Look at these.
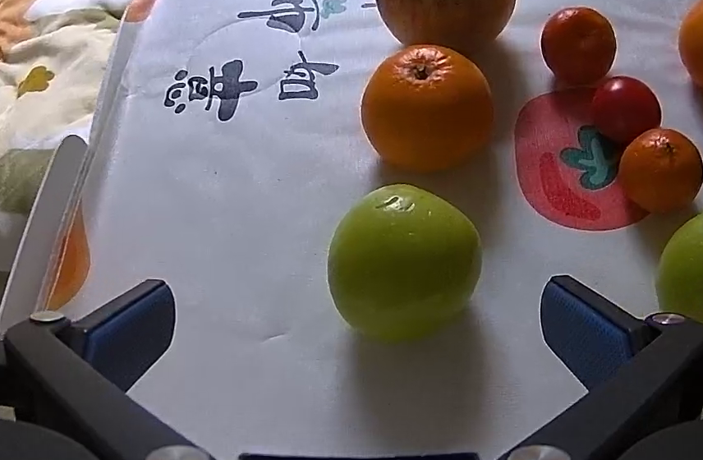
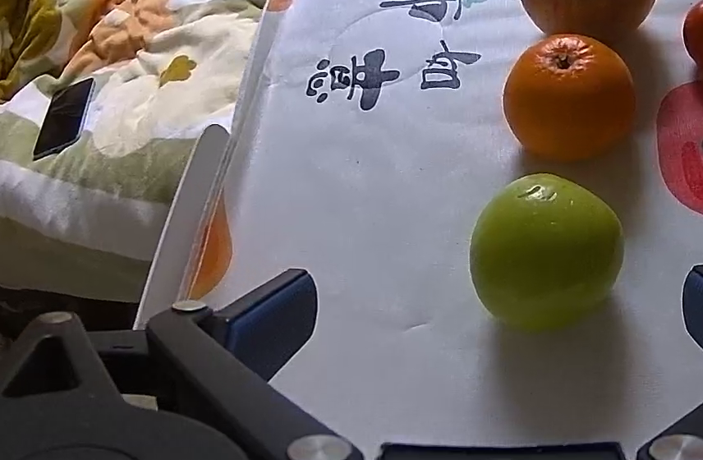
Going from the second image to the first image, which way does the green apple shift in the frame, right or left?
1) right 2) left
2)
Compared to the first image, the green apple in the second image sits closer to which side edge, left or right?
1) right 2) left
1)
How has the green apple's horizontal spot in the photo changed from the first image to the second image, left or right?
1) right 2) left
1)
